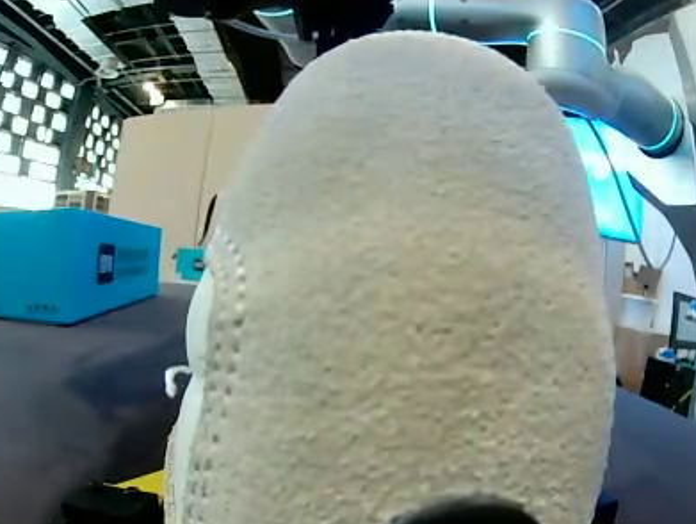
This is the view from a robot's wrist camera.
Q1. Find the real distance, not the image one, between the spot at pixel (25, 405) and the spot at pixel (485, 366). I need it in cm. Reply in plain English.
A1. distance from the spot at pixel (25, 405) to the spot at pixel (485, 366) is roughly 24.9 cm

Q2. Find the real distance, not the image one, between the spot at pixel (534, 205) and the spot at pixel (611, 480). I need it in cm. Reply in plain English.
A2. distance from the spot at pixel (534, 205) to the spot at pixel (611, 480) is roughly 19.3 cm

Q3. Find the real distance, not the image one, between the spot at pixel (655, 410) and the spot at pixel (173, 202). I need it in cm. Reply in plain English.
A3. distance from the spot at pixel (655, 410) to the spot at pixel (173, 202) is roughly 263.7 cm

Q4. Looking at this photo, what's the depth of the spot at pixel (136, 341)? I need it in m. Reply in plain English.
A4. The depth of the spot at pixel (136, 341) is 0.338 m.

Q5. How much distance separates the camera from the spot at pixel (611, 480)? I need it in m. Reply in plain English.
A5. The range from the camera to the spot at pixel (611, 480) is 0.143 m.

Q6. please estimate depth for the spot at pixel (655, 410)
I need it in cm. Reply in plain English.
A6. The estimated depth of the spot at pixel (655, 410) from the camera is 25.3 cm.

